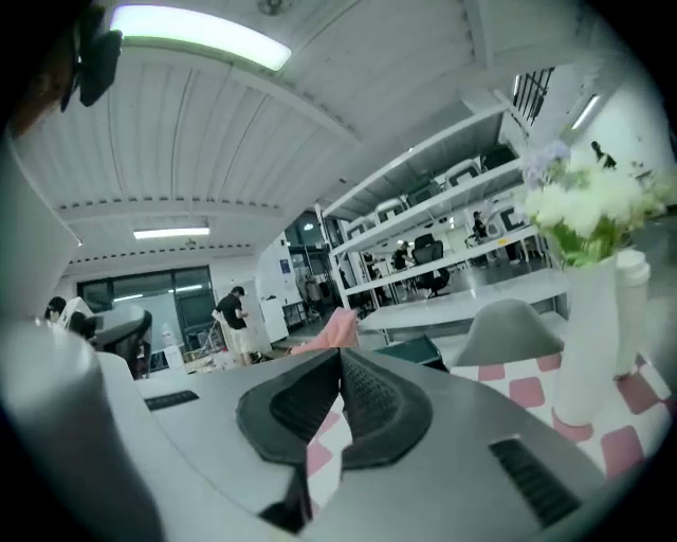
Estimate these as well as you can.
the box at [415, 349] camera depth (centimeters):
40.4
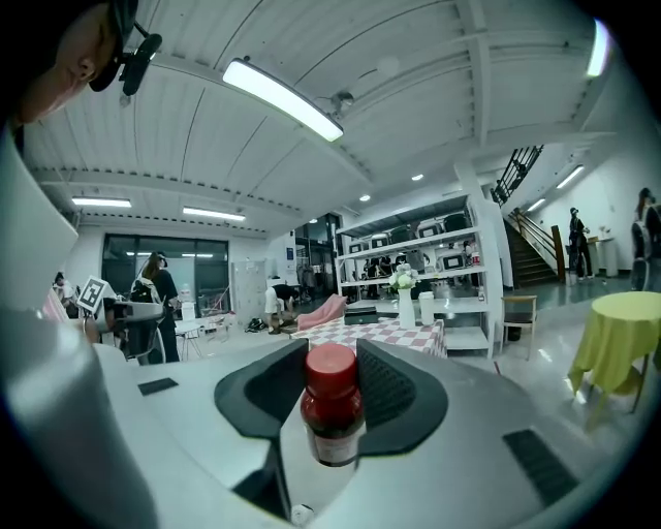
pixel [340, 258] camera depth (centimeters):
243.8
